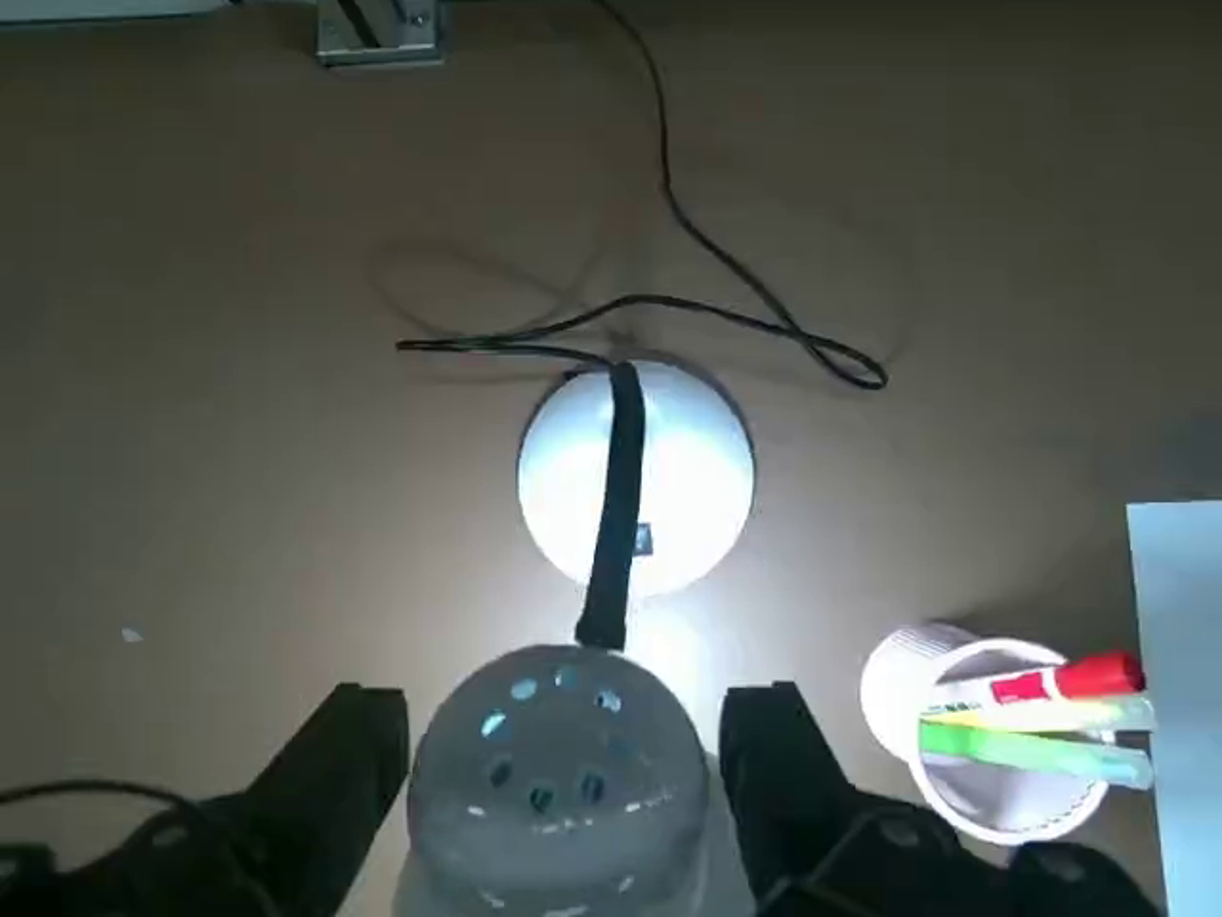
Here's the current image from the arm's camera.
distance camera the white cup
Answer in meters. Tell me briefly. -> It's 0.349 metres away.
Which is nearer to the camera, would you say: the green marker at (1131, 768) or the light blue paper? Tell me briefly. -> The green marker, by the look of it.
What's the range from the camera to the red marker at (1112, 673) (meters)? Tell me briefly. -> Maybe 0.298 metres.
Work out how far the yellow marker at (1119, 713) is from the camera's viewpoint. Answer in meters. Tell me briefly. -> 0.305 metres, roughly.
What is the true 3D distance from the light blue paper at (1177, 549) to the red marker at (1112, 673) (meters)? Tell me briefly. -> Approximately 0.173 metres.
